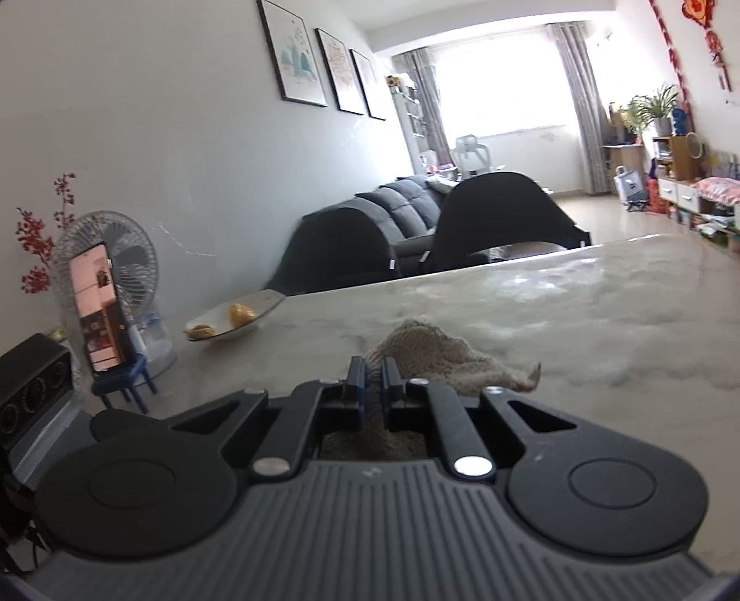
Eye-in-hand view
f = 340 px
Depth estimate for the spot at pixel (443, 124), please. The image puts the spot at pixel (443, 124) at a depth of 4.10 m.
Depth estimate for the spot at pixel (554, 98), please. The image puts the spot at pixel (554, 98) at a depth of 3.52 m.
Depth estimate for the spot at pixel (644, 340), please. The image puts the spot at pixel (644, 340) at a depth of 0.21 m.
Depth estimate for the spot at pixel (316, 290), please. The image puts the spot at pixel (316, 290) at a depth of 1.09 m.
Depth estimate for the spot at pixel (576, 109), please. The image puts the spot at pixel (576, 109) at a depth of 3.42 m.
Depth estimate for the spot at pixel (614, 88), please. The image puts the spot at pixel (614, 88) at a depth of 2.94 m.
